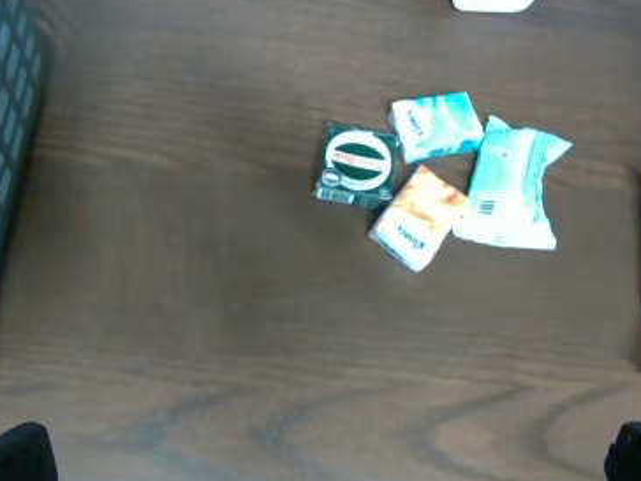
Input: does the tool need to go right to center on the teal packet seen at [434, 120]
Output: yes
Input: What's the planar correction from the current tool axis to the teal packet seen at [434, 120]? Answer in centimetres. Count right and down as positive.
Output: (9.2, 4.2)
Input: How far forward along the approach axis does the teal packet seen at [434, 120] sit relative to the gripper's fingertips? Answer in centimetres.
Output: 42.6
